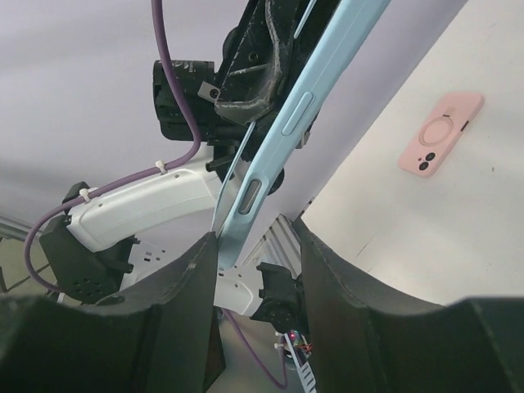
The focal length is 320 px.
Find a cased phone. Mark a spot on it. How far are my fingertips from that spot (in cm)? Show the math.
Where the fingertips would meet: pixel (260, 238), depth ≈ 14.9 cm
Cased phone: pixel (440, 130), depth ≈ 51.4 cm
Forward = object depth − fingertip depth = 51.4 − 14.9 = 36.5 cm
Right of the fingertips ≈ 29.0 cm
Down from the fingertips ≈ -13.1 cm
Total distance = √(forward² + right² + down²) = √(36.5² + 29.0² + (-13.1)²) = 48.4 cm
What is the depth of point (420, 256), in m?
0.457
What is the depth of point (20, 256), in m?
0.655
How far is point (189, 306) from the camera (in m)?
0.090
